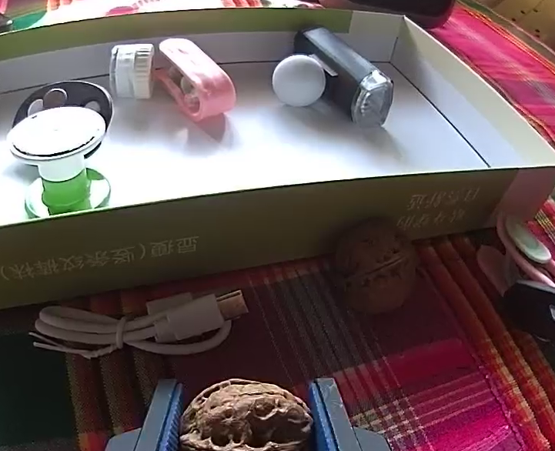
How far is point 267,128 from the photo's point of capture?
0.718 ft

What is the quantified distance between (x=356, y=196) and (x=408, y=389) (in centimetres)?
6.3

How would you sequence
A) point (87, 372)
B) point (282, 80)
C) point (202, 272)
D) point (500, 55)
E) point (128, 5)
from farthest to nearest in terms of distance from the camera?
point (500, 55) > point (128, 5) > point (282, 80) > point (202, 272) > point (87, 372)

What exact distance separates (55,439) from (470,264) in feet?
0.533

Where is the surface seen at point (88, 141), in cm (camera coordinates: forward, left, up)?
(14.3, 6.0, 2.8)

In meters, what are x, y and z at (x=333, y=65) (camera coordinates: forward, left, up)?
(0.229, -0.029, 0.081)

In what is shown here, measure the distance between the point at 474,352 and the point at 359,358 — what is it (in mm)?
44

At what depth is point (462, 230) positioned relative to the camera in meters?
0.186

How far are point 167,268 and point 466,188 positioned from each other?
10.9 centimetres

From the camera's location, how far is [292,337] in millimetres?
146

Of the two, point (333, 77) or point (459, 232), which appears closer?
point (459, 232)

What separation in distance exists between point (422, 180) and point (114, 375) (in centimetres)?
11.6

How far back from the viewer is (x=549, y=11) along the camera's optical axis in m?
0.648

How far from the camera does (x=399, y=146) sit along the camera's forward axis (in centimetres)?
22.7

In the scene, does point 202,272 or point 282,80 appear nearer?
point 202,272

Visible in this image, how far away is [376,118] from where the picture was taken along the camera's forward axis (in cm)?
22.9

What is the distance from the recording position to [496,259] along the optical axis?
183 millimetres

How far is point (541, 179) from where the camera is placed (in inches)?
7.07

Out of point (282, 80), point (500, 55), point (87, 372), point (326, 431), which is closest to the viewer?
point (326, 431)

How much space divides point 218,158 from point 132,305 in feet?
0.263

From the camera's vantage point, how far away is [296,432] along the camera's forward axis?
0.100 m

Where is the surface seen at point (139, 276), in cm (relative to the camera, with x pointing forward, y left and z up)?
(14.1, 4.2, -1.5)
